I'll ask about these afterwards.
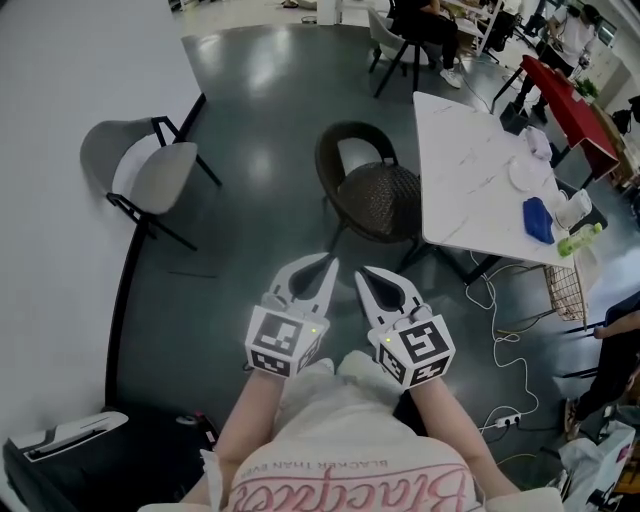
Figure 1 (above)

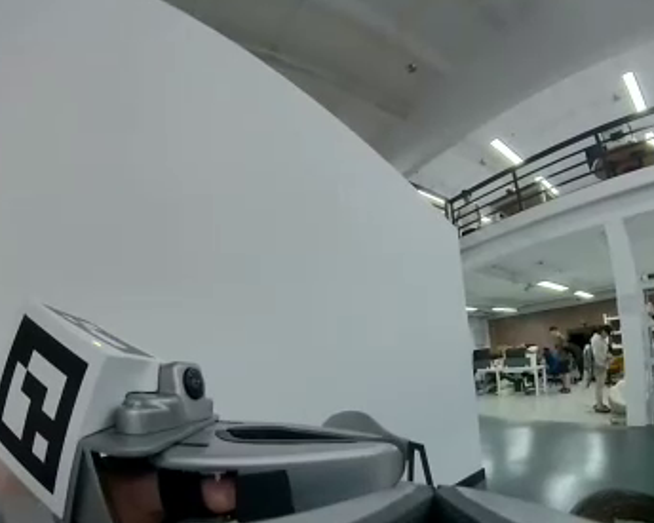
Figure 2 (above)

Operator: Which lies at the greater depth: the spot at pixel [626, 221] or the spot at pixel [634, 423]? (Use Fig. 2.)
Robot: The spot at pixel [626, 221]
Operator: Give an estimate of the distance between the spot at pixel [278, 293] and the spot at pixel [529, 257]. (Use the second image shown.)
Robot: Roughly 4.13 meters
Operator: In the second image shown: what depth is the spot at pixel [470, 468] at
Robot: Roughly 1.50 meters
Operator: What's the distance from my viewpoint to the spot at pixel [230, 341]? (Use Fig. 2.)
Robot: Roughly 1.25 meters
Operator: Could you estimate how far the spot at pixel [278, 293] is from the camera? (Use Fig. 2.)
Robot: Roughly 1.41 meters
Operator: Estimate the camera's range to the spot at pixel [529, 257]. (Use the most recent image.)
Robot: Roughly 3.83 meters
